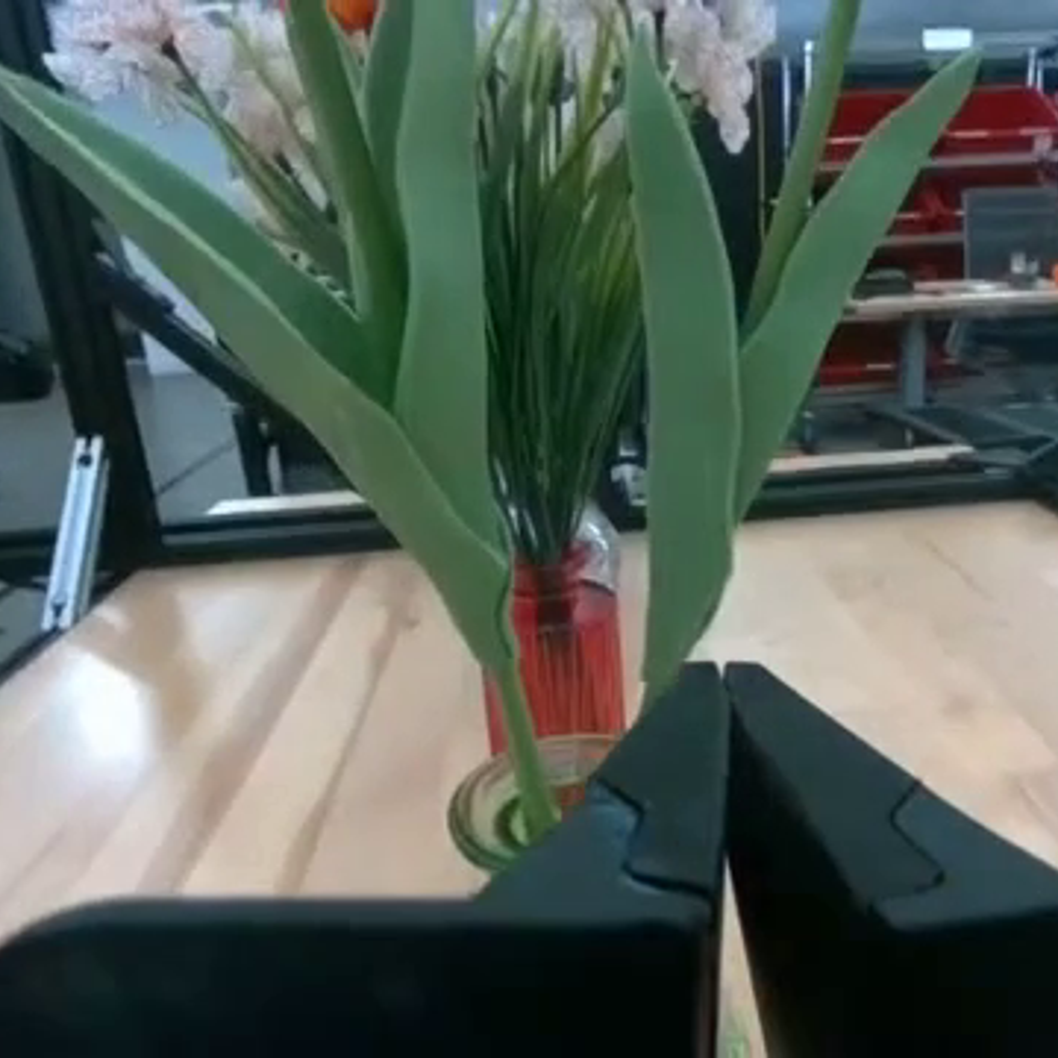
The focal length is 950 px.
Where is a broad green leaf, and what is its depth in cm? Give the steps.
Position in the image: (680, 245)
Edges: (646, 371), (735, 368)
Apparent size = √((735 − 646)² + (371 − 368)²) = 89 px
Actual size ≈ 1.3 cm
Depth = focal length × actual size / apparent size = 950 × 1.3 / 89 = 13.9 cm
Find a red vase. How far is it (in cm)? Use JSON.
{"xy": [562, 606], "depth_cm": 33.1}
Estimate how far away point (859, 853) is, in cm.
6.4
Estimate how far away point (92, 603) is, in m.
0.675
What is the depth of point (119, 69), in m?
0.248
